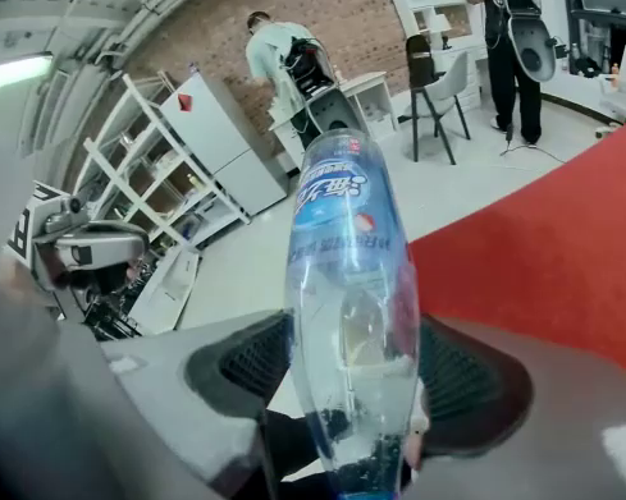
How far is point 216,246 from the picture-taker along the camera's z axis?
93.94 inches

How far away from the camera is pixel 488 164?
0.95 meters

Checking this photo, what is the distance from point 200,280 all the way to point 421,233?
2.23 meters

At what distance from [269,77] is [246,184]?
44.97 inches

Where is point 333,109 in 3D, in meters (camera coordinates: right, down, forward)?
(0.107, -0.946, 1.092)

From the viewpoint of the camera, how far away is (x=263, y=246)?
1.85 meters

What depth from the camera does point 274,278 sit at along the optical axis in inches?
59.54

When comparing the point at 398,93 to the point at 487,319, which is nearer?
the point at 487,319

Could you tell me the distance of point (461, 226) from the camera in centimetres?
13.8

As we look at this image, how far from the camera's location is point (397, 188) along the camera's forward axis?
4.354 feet

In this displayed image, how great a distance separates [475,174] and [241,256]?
2.15m

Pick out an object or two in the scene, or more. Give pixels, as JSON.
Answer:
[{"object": "bottle", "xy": [350, 280]}]

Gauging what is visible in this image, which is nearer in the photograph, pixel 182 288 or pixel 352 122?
pixel 352 122

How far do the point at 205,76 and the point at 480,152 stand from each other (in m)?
2.51

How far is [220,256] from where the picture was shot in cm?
217.3

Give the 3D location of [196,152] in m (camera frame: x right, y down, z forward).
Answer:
(-1.184, -0.898, 1.669)

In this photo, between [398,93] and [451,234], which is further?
[398,93]

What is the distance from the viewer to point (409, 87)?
1.65 m
